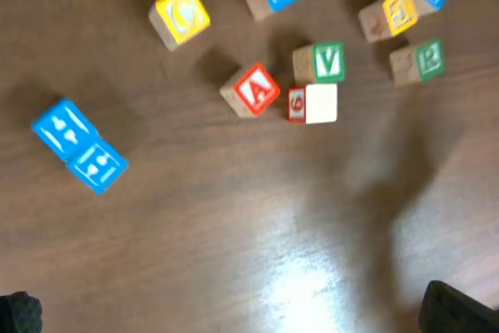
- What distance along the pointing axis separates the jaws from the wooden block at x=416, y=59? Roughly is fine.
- 11 inches
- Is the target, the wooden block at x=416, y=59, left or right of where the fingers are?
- right
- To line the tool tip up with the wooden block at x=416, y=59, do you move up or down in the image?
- up
